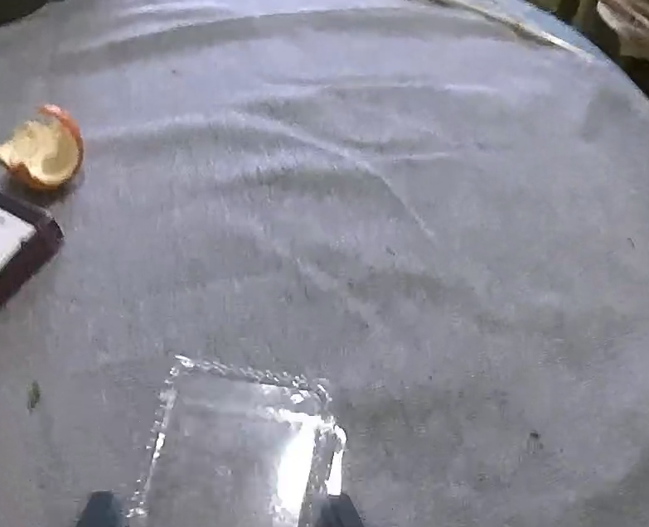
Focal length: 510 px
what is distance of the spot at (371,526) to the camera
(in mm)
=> about 132 millimeters
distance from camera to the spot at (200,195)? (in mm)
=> about 215 millimeters
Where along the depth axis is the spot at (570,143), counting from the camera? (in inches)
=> about 11 inches
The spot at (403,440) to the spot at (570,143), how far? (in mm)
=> about 219 millimeters
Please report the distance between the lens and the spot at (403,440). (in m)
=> about 0.15 meters
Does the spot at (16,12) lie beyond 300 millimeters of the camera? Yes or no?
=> yes
